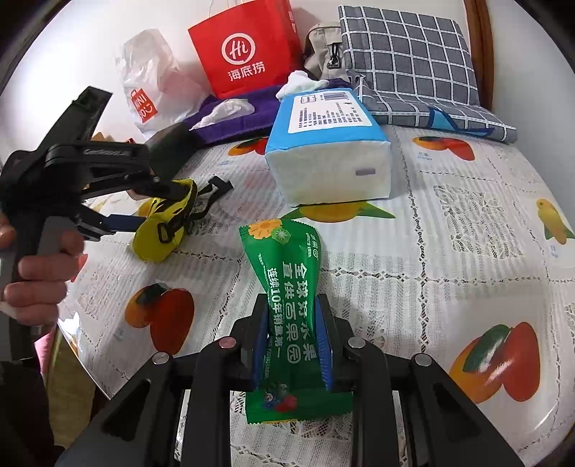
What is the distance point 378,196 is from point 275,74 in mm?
423

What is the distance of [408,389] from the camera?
0.057 m

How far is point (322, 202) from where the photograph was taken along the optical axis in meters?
0.177

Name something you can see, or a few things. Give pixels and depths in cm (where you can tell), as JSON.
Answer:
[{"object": "table", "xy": [449, 252], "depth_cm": 12.4}, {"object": "plain white wall", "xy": [532, 54]}]

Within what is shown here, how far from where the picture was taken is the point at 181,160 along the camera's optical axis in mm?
302

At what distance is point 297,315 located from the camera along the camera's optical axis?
0.110 meters

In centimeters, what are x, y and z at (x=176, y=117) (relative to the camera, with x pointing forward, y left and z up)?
(45.1, 30.3, 33.1)

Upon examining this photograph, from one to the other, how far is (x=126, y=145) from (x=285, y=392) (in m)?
0.180

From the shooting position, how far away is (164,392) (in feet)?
0.156

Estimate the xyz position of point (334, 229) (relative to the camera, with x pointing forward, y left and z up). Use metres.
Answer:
(0.159, -0.031, 0.011)

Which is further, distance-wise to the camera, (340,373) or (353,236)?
(353,236)

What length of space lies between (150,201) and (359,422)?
13.03 inches

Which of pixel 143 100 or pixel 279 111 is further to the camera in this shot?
pixel 143 100

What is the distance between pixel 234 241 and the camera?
0.173m

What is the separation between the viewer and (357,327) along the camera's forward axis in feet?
0.368

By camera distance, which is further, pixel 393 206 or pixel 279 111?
pixel 279 111

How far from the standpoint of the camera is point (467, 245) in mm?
123

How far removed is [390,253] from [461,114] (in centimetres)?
26.0
